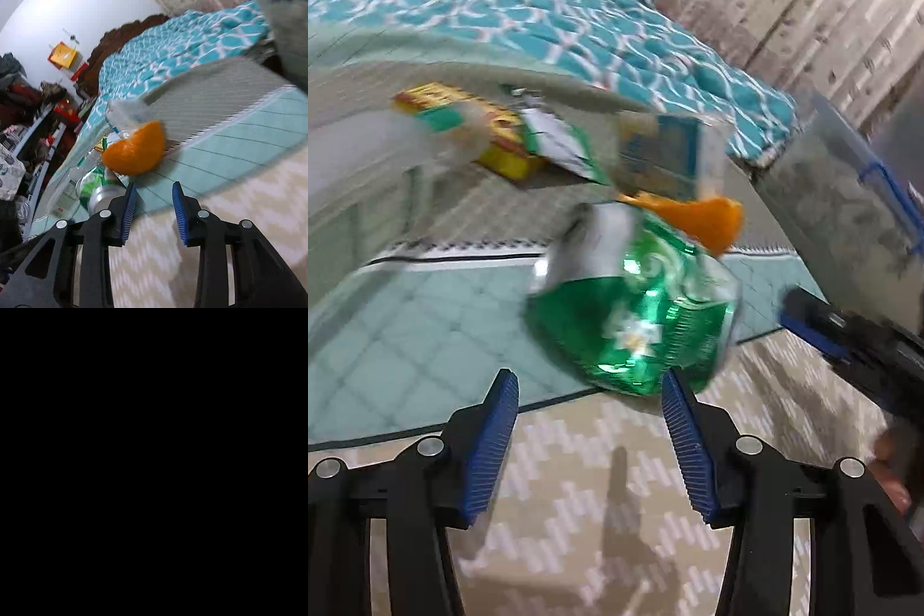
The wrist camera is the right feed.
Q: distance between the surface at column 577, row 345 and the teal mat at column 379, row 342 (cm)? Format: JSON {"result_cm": 8.9}
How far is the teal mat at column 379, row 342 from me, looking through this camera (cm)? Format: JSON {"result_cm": 12.9}
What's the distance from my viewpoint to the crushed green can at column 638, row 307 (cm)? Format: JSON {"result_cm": 16.0}
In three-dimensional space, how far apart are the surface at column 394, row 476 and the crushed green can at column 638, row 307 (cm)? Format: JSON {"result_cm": 12.0}
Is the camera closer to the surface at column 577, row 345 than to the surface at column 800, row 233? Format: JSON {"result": true}
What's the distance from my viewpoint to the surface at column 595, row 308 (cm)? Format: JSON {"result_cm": 15.7}
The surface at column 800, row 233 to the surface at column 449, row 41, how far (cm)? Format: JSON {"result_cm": 60.1}
